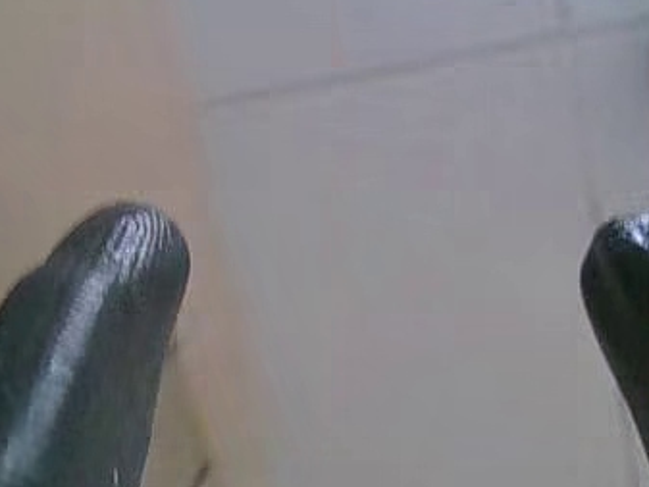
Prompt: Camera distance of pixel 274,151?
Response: About 44.5cm

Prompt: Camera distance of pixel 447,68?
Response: About 41.9cm

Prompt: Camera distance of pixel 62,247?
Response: About 8.7cm

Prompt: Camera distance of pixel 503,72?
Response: About 41.4cm

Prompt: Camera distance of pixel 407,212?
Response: About 44.0cm

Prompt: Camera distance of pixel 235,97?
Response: About 44.2cm

